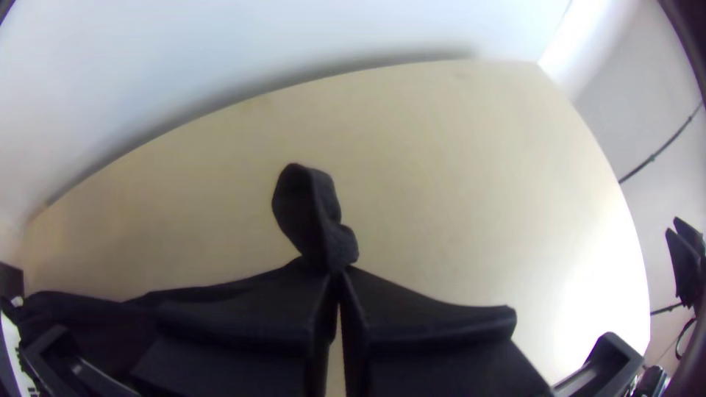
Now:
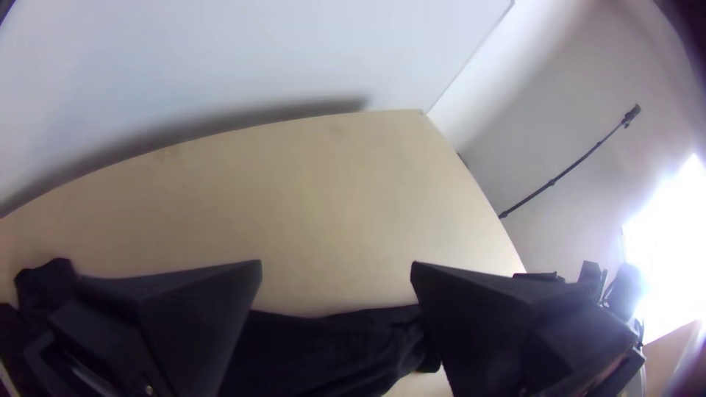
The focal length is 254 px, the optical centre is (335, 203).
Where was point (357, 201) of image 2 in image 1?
[503, 163]
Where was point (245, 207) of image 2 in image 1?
[370, 168]
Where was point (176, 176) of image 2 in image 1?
[267, 132]
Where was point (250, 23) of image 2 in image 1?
out of view
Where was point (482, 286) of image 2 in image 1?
on the gripper
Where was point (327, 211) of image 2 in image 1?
[473, 174]
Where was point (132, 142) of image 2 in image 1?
[208, 104]
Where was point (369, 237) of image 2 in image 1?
[520, 209]
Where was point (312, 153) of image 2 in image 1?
[443, 101]
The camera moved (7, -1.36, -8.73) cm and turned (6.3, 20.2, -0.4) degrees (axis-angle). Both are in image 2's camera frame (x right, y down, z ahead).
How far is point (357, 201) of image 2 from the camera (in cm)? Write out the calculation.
Same point in image 1: (503, 163)
Lens distortion: too large to triangulate
Depth by eye ≈ 41.4 cm
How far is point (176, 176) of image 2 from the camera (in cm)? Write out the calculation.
Same point in image 1: (267, 132)
Lens distortion: too large to triangulate
Depth by eye ≈ 32.4 cm
